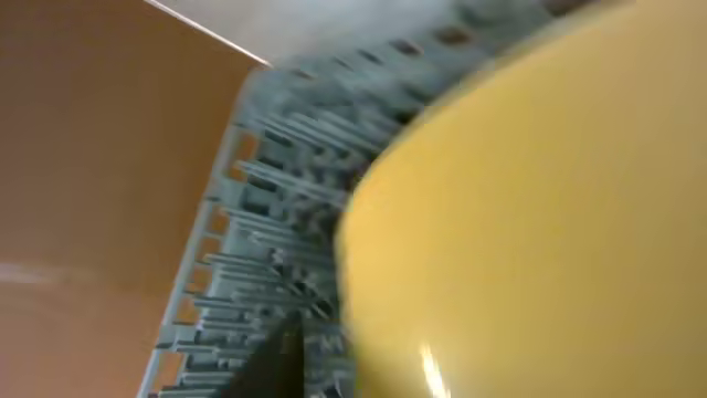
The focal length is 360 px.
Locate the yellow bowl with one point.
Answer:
[530,221]

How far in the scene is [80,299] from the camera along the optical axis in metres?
0.536

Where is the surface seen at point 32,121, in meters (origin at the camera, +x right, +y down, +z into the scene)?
(-0.431, -0.105, 0.475)

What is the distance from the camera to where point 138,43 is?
529 millimetres

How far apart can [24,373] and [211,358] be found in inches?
12.17

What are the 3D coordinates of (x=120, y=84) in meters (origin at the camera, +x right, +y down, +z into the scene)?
(-0.344, -0.170, 0.524)

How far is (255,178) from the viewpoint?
1.485ft

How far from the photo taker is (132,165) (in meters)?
0.545

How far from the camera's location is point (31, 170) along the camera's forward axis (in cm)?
48.2

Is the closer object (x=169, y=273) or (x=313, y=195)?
(x=313, y=195)

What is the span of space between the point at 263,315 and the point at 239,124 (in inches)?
9.13

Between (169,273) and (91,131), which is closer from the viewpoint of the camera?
(91,131)

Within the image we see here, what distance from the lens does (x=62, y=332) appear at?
53.1cm

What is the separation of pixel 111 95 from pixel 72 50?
0.070 meters

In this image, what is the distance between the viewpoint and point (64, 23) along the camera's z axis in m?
0.480

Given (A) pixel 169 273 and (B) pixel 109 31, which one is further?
(A) pixel 169 273

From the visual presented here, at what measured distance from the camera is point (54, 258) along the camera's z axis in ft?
1.678

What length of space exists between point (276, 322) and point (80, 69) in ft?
1.469
